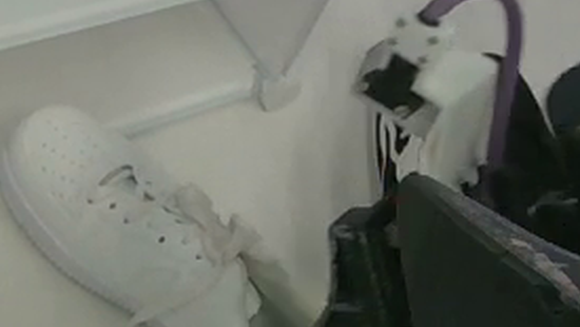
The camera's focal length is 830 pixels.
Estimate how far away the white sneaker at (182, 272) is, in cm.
52.3
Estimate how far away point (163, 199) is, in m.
0.512
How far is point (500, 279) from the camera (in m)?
0.103
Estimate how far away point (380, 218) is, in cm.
33.1
